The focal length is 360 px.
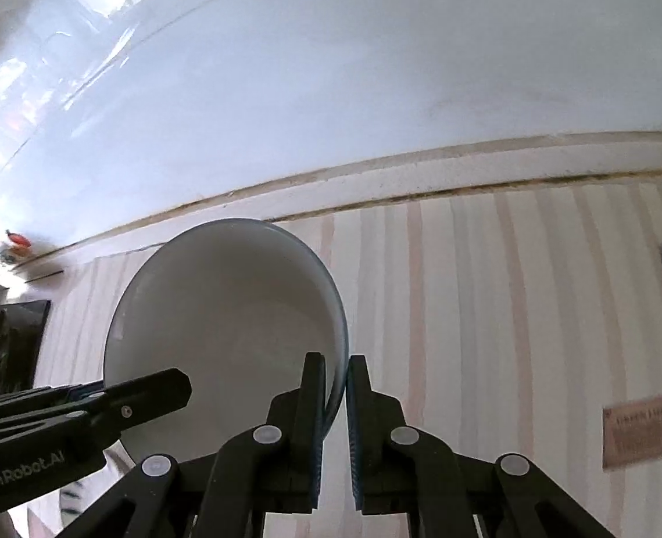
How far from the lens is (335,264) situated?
0.323m

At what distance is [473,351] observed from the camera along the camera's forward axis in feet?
0.811

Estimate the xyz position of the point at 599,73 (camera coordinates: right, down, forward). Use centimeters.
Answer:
(18.9, -13.8, 17.1)

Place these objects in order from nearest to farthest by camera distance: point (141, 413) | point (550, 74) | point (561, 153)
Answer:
point (141, 413)
point (550, 74)
point (561, 153)

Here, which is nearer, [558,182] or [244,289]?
[244,289]

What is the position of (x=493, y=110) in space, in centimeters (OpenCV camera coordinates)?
(11.9, -11.7, 22.6)

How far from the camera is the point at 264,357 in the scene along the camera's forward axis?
0.153 meters

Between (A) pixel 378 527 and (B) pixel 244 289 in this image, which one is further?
(A) pixel 378 527

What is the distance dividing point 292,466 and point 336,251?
10.47 inches

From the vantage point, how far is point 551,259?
0.249 meters

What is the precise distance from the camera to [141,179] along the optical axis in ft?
1.077

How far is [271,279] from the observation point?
153 mm

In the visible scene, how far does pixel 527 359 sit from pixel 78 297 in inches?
23.98

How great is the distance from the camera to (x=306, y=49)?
199 millimetres

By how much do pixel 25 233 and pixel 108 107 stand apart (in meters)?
0.408

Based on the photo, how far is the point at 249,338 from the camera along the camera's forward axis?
0.156 metres

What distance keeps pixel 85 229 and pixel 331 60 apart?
16.74 inches

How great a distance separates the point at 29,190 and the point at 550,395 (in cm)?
59.7

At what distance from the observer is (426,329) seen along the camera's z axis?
268mm

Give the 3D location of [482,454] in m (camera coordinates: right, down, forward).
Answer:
(0.107, 0.131, 0.213)

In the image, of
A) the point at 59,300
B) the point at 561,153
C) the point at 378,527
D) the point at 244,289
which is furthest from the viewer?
the point at 59,300

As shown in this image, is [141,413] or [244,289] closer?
[141,413]

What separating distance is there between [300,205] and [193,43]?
0.614 feet
